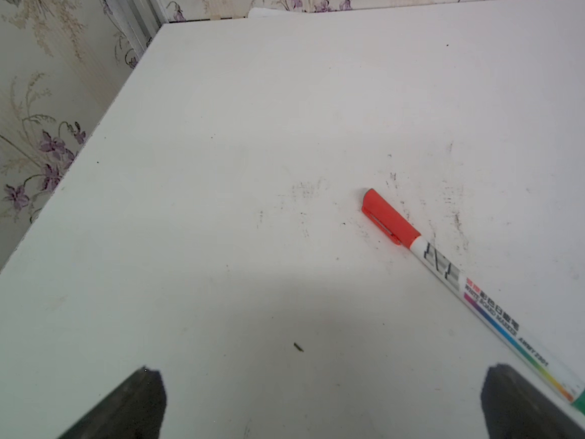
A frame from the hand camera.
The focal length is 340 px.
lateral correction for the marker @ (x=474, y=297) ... Right
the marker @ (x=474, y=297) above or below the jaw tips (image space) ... Above
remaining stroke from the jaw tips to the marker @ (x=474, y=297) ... 7 centimeters
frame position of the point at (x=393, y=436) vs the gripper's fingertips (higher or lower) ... Lower
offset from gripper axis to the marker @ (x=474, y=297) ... Right 8 centimeters; down 4 centimeters
